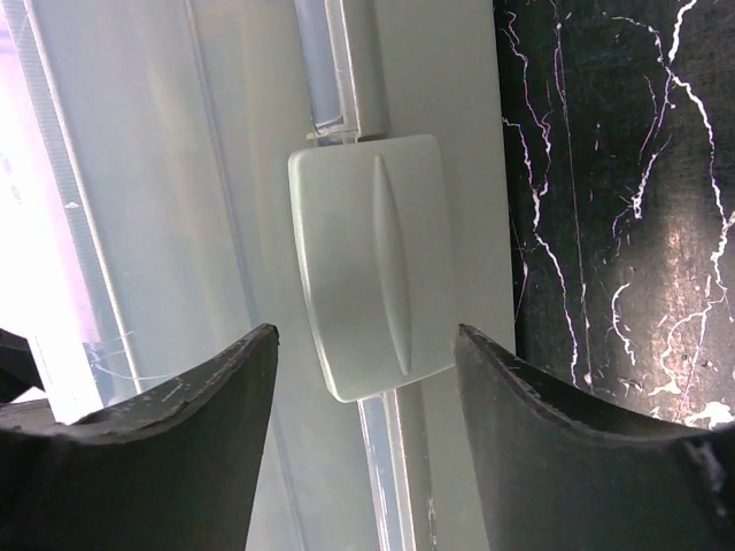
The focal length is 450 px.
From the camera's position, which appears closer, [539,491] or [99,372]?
[539,491]

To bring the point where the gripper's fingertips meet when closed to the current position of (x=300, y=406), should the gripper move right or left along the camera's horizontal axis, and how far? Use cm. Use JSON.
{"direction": "left", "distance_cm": 2.7}

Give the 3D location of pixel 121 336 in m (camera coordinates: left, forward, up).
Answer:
(0.083, 0.148, -0.019)

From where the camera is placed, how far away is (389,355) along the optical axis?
16.5 centimetres

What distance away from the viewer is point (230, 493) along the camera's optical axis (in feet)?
0.327

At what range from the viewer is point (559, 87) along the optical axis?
8.11 inches

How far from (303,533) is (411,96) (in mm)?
186

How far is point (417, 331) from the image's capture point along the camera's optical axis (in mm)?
167

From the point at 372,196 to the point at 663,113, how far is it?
0.407 ft

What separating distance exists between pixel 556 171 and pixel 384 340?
0.127 meters

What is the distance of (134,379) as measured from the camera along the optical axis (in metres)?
0.152

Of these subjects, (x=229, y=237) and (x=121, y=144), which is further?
(x=229, y=237)

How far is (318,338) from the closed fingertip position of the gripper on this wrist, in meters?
0.020

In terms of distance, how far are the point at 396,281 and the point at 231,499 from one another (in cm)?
8.7

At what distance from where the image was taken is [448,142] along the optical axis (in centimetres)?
19.5

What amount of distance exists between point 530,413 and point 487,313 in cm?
15.4

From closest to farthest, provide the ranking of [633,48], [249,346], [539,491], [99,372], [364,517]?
[539,491] → [249,346] → [99,372] → [633,48] → [364,517]

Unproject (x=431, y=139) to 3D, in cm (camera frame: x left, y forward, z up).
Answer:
(-2.1, 16.0, 5.0)

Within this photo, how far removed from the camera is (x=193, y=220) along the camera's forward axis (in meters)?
0.155

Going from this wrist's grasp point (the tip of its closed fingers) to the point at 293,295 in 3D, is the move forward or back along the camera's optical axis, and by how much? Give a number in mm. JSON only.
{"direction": "forward", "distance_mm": 27}

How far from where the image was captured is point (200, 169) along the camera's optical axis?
154 millimetres

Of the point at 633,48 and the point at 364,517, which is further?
the point at 364,517

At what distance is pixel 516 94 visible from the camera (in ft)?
0.735

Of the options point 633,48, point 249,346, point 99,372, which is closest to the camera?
point 249,346

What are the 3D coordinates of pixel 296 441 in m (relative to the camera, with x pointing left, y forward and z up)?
(0.030, 0.182, -0.065)

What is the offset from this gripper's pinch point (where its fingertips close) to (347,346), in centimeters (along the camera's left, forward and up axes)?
(0.7, 1.2, -0.4)

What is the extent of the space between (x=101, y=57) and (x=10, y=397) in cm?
27.9
